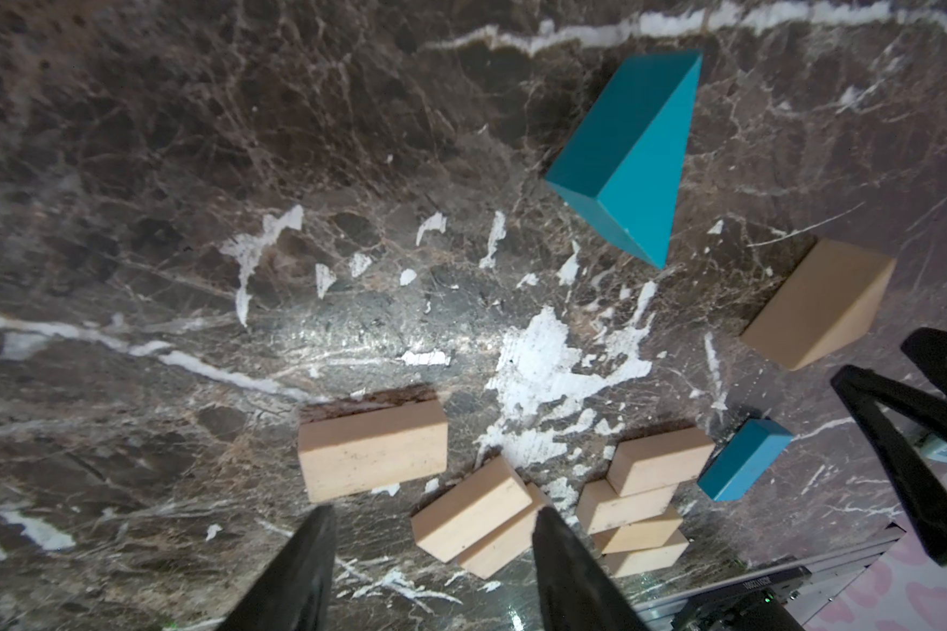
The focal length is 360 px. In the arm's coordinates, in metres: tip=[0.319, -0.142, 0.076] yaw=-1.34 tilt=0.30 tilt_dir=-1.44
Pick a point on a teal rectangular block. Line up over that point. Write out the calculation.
Teal rectangular block: pixel (760, 440)
Where the gripper would land: (389, 379)
Error right in the picture ≈ 0.233 m
Error up in the picture ≈ -0.087 m
Picture right, in the arm's axes = (cos(yaw), sin(yaw)) = (cos(-1.34), sin(-1.34)) = (0.229, -0.973)
Picture up, in the arm's axes = (-sin(yaw), cos(yaw)) = (0.973, 0.229)
Move = error right * picture right + error up * picture up = 0.233 * (0.229, -0.973) + (-0.087) * (0.973, 0.229) = (-0.031, -0.247) m
Goal = tip + move = (0.319, -0.142) + (-0.031, -0.247) = (0.288, -0.389) m
Length of the move = sqrt((-0.031)^2 + (-0.247)^2) = 0.249 m
Lined up already (within 0.02 m)? 0.249 >= 0.02, so no
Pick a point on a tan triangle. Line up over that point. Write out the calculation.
Tan triangle: pixel (853, 324)
Where the gripper would land: (389, 379)
Error right in the picture ≈ 0.211 m
Error up in the picture ≈ 0.008 m
Picture right, in the arm's axes = (cos(yaw), sin(yaw)) = (cos(-1.34), sin(-1.34)) = (0.229, -0.973)
Picture up, in the arm's axes = (-sin(yaw), cos(yaw)) = (0.973, 0.229)
Move = error right * picture right + error up * picture up = 0.211 * (0.229, -0.973) + 0.008 * (0.973, 0.229) = (0.056, -0.203) m
Goal = tip + move = (0.319, -0.142) + (0.056, -0.203) = (0.375, -0.345) m
Length of the move = sqrt(0.056^2 + (-0.203)^2) = 0.211 m
Lined up already (within 0.02 m)? 0.211 >= 0.02, so no
